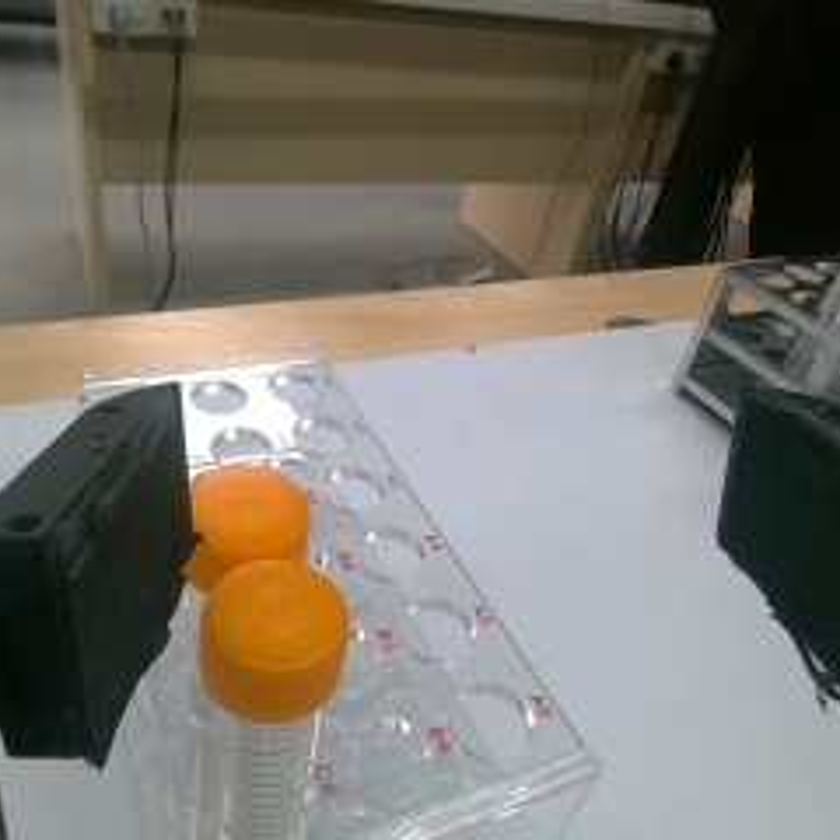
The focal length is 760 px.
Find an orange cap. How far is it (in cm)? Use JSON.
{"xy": [278, 621], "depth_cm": 10.4}
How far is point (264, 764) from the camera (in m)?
0.11
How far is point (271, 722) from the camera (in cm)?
10.3
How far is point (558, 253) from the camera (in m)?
1.91
